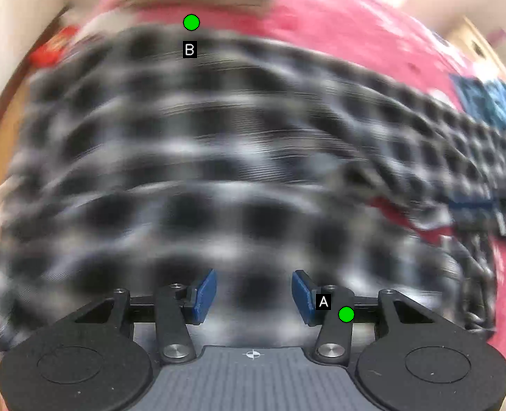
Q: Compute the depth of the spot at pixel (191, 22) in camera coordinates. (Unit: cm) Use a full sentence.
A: The spot at pixel (191, 22) is at a depth of 29.7 cm.
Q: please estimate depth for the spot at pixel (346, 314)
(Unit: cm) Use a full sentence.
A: The z-distance from the camera to the spot at pixel (346, 314) is 7.7 cm.
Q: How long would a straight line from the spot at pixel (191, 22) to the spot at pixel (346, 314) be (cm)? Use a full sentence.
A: Taking depth into account, the spot at pixel (191, 22) and the spot at pixel (346, 314) are 38.9 cm apart.
